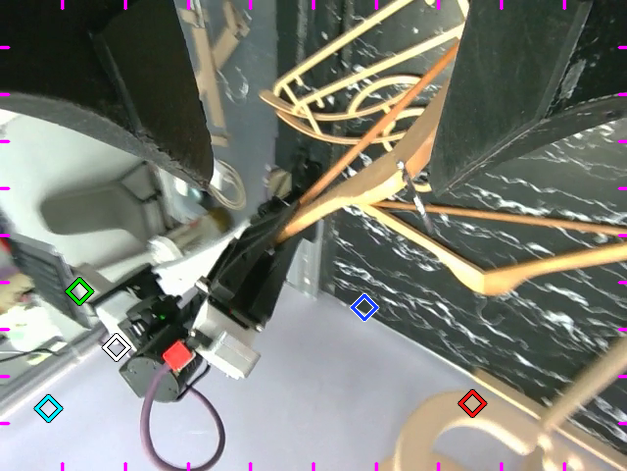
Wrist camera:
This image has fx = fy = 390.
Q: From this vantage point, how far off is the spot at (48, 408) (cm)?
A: 74.3 cm
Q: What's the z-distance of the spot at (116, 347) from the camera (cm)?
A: 85.3 cm
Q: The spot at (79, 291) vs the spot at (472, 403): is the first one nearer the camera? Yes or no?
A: no
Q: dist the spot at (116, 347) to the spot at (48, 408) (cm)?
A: 15.9 cm
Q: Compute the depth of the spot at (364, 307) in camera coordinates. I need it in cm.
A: 86.8 cm
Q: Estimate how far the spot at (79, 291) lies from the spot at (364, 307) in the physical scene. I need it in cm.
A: 62.1 cm
